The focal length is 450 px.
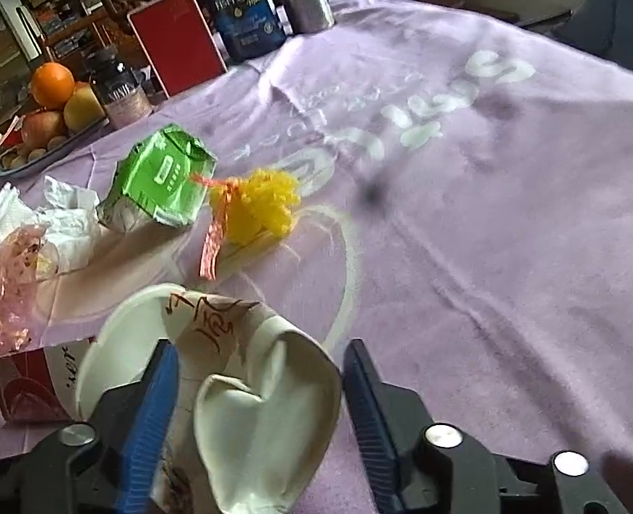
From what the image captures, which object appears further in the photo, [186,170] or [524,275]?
[186,170]

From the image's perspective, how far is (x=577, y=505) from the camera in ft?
0.188

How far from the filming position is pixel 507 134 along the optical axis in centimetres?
26.7

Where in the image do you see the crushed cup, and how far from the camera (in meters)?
(252, 433), 0.108 meters

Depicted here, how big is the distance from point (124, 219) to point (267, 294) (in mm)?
148

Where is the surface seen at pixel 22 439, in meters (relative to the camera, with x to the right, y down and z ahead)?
(-0.161, 0.105, 0.194)

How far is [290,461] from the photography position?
0.355 ft

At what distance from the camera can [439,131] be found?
0.297 meters

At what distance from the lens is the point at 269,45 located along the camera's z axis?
0.597 m

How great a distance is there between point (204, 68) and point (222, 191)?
16.26 inches

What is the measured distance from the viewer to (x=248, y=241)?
0.265 meters

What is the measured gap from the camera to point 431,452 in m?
0.075

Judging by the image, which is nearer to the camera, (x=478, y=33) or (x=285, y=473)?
(x=285, y=473)

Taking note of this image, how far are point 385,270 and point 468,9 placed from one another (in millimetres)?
1501

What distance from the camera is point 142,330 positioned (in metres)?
0.120

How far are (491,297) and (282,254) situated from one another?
0.393 ft

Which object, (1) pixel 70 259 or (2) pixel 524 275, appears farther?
(1) pixel 70 259

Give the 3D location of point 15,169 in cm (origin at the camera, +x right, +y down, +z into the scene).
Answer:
(-45.6, -13.2, 55.7)
